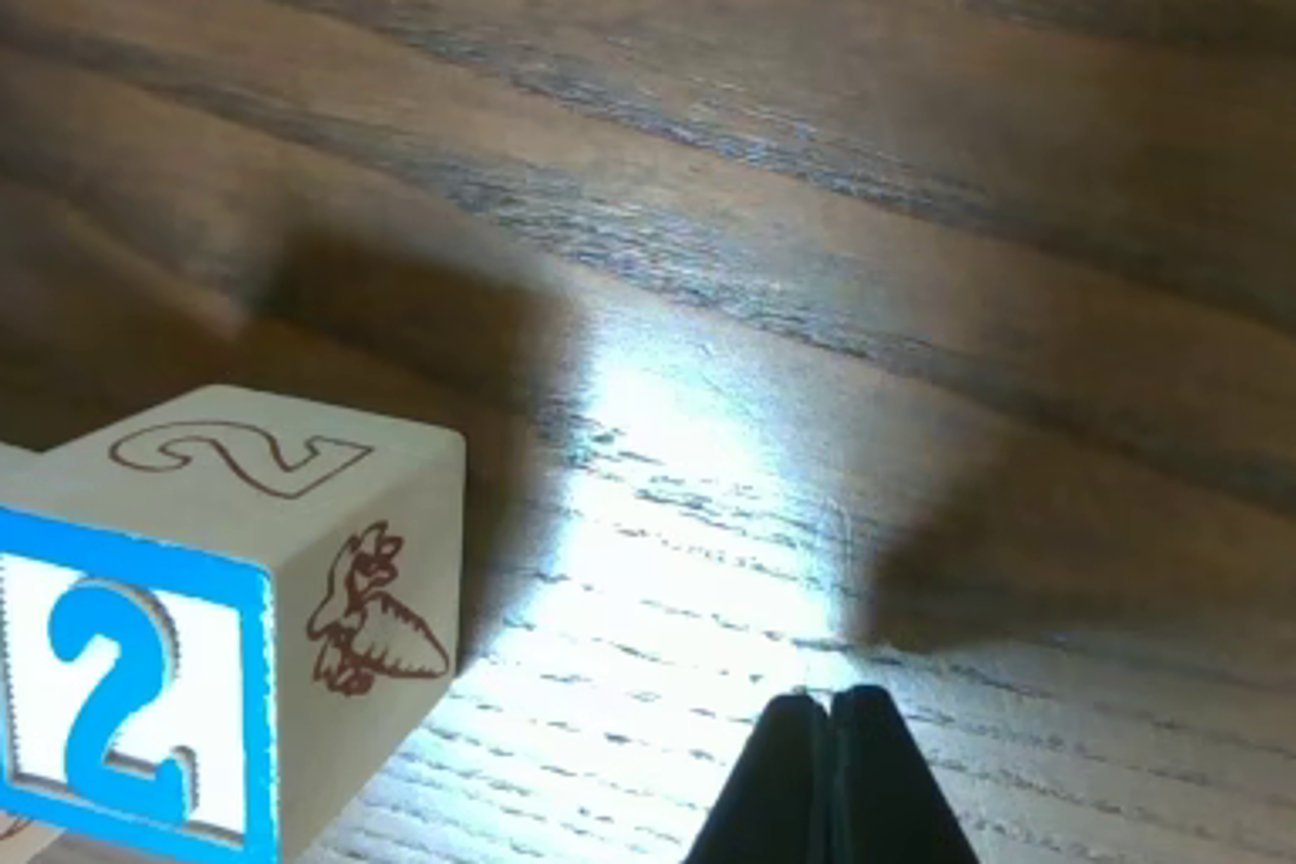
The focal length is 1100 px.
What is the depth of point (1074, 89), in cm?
8.9
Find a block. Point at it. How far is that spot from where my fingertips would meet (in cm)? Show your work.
Where the fingertips would meet: pixel (811, 772), depth ≈ 9.5 cm
Block: pixel (204, 575), depth ≈ 8.0 cm
Forward = object depth − fingertip depth = 8.0 − 9.5 = -1.5 cm
Right of the fingertips ≈ -4.5 cm
Down from the fingertips ≈ -2.0 cm
Distance = √(forward² + right² + down²) = √((-1.5)² + (-4.5)² + (-2.0)²) = 5.1 cm
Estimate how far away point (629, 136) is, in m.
0.097
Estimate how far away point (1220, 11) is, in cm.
8.5
